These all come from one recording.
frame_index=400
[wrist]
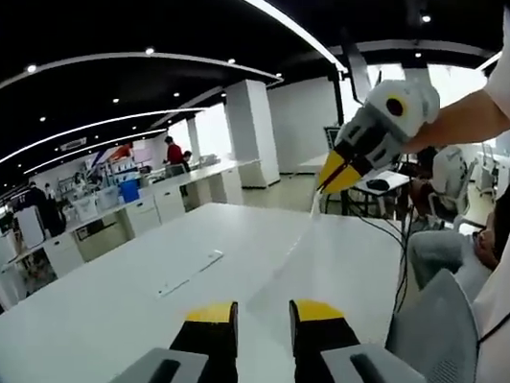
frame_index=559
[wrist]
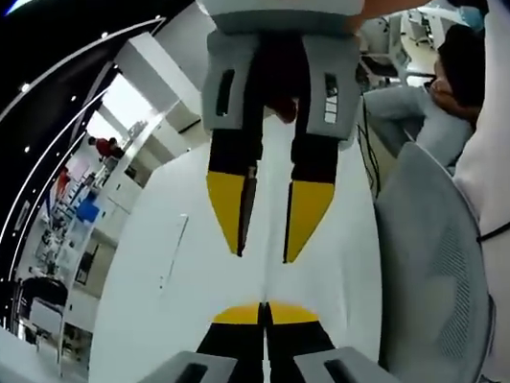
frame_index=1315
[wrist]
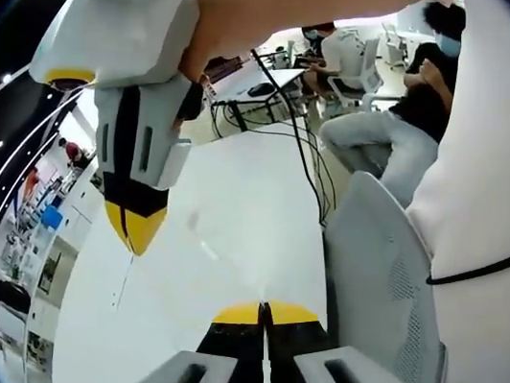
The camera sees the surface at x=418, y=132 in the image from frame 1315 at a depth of 0.6 metres.
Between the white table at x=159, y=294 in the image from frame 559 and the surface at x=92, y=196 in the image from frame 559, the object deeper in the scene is the surface at x=92, y=196 in the image from frame 559.
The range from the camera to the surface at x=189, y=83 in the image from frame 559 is 3.8 metres.
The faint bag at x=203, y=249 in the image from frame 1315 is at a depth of 0.5 metres.
